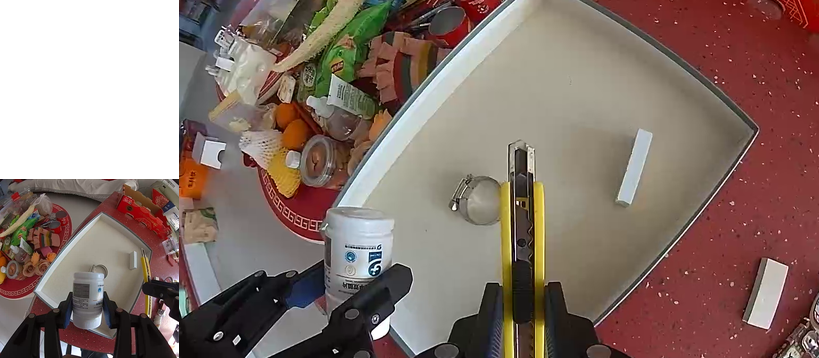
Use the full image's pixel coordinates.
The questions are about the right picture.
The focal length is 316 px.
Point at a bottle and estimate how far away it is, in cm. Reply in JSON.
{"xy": [358, 251], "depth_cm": 13.9}
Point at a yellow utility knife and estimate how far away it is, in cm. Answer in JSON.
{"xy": [522, 251], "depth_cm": 11.8}
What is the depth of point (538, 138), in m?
0.23
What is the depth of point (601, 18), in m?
0.20
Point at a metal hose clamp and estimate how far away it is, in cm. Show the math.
Pixel: (477, 197)
Edge pixels: (474, 224), (475, 176)
Apparent size = sqrt((475 - 474)^2 + (224 - 176)^2) = 48 px
Real size ≈ 3.5 cm
Distance = focal length * real size / apparent size = 316 * 3.5 / 48 = 23.0 cm
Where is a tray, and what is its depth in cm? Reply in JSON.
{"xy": [465, 52], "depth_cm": 22.5}
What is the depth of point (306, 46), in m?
0.37
